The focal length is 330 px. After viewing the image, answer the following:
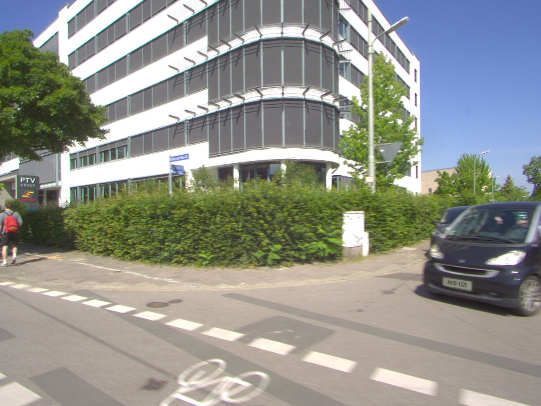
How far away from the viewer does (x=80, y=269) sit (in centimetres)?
849

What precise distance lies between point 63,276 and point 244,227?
14.8 ft

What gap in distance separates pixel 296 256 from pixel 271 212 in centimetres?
135

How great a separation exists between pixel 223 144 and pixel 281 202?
37.3 feet

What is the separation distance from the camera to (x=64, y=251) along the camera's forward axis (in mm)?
12490

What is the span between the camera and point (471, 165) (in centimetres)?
6504

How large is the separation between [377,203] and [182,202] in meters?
6.01

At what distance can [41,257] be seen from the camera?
10.7 metres

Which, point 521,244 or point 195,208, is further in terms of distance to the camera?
point 195,208

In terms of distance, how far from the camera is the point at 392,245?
38.0 feet

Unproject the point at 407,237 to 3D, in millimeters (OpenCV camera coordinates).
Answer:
(5209, 1270, 12881)

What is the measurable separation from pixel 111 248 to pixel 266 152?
9.33m

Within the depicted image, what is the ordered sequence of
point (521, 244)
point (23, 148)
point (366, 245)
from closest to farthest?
point (521, 244)
point (366, 245)
point (23, 148)

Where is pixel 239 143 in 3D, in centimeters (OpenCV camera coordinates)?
(-170, -313, 1836)

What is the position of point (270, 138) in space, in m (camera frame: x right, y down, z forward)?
(-0.02, -3.27, 17.60)

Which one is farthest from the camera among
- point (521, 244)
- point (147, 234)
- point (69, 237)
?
point (69, 237)

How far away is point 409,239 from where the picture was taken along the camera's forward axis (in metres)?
11.5

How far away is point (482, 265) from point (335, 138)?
1486 cm

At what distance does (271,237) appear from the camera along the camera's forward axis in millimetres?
8587

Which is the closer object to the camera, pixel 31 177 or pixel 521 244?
pixel 521 244

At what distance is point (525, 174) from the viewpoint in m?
73.5

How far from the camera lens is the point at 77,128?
42.8ft

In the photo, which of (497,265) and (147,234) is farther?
(147,234)
